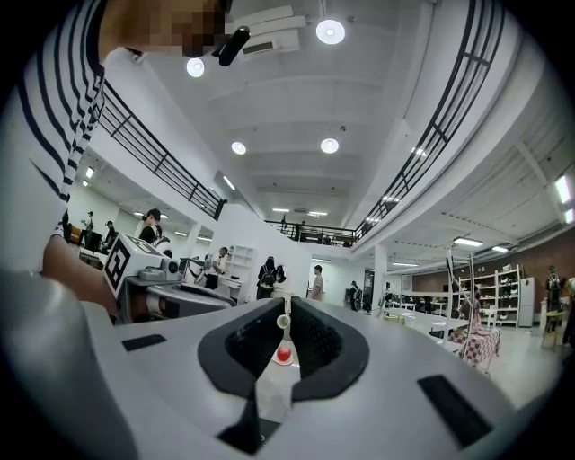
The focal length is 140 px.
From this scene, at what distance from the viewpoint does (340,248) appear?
5.544 metres

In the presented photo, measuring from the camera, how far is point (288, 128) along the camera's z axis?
4160 millimetres

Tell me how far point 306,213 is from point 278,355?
8.928 meters

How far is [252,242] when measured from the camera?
4.549 m

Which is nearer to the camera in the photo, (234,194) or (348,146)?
(348,146)

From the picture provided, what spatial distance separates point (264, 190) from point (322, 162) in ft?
12.798

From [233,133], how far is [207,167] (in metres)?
1.737

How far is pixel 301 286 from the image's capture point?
4.067 m

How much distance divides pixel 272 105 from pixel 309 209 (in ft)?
20.899

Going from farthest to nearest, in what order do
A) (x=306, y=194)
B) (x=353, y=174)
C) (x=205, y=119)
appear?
(x=306, y=194), (x=353, y=174), (x=205, y=119)

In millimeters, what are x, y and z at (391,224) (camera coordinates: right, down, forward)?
(2239, -140, 2533)

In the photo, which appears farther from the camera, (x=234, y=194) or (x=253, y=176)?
(x=234, y=194)

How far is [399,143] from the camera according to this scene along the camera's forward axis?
11.717ft

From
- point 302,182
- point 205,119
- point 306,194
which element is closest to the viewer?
point 205,119

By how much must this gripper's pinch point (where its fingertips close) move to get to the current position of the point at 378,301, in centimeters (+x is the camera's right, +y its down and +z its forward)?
(218.9, 166.1, 259.1)

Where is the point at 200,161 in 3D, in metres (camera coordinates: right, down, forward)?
(-3.235, -2.564, 4.170)

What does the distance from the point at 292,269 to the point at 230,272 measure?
207.8 cm

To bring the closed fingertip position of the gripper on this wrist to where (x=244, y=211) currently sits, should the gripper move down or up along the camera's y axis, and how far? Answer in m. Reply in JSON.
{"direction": "up", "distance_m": 0.786}

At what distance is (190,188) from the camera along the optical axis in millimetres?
3830

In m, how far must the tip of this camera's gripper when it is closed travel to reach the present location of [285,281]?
4.275

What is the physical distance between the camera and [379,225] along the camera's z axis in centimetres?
297.4

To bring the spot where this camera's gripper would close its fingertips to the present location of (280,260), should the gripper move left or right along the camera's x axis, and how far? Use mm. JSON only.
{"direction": "left", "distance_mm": 241}

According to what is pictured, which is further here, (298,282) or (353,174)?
(353,174)

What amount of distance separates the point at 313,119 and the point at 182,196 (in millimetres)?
4908

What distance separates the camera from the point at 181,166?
11.074 feet

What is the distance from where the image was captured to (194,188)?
4.021 metres

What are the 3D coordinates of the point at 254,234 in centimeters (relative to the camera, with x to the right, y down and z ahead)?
(-117.7, 15.3, 464.2)
